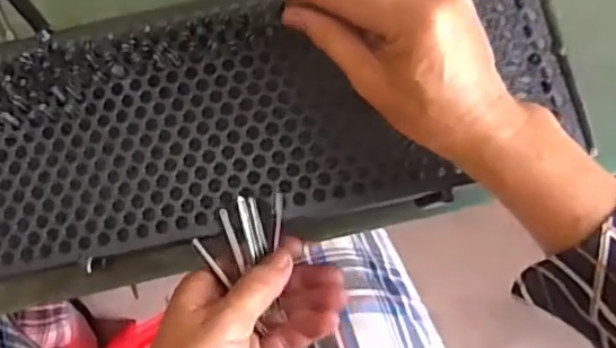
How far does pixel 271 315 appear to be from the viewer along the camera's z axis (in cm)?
38.0

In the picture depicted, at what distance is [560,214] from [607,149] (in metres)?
0.18

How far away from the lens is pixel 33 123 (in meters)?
0.37

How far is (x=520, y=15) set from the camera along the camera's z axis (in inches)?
16.11

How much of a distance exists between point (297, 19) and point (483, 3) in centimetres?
13.2

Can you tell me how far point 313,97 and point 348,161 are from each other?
45mm

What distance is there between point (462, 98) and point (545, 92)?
0.11m

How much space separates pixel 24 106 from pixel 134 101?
0.07 meters

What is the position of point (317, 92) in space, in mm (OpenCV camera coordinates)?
(3, -49, 385)

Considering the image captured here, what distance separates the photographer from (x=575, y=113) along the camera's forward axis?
40.3cm

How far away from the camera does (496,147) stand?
0.32 metres

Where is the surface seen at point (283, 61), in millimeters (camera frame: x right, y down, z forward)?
(-17, -68, 387)

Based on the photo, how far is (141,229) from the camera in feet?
1.21

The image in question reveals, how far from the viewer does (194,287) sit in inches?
13.84

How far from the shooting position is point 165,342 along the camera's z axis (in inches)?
12.85

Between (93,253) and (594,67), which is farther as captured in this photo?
(594,67)

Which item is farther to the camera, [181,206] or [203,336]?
[181,206]

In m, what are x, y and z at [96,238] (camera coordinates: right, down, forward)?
(-0.126, 0.039, 0.365)

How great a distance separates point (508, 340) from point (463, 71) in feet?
2.74

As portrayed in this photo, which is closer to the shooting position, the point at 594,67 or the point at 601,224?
the point at 601,224

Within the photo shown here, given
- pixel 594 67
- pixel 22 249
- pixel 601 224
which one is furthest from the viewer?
pixel 594 67

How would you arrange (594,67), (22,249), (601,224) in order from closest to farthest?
1. (601,224)
2. (22,249)
3. (594,67)

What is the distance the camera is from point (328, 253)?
49.3 cm
